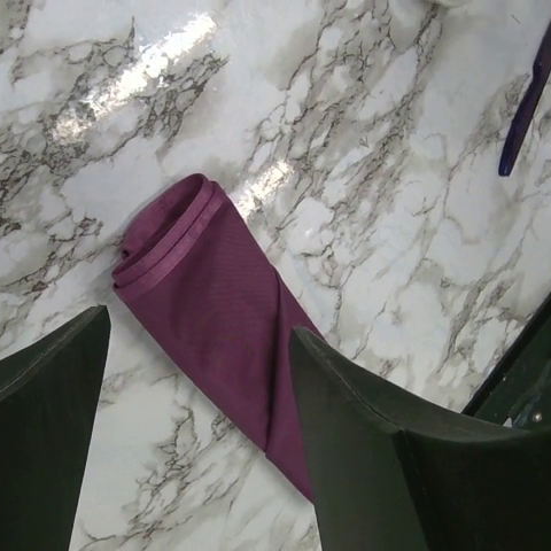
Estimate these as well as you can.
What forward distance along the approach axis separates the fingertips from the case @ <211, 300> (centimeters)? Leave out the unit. 7.9
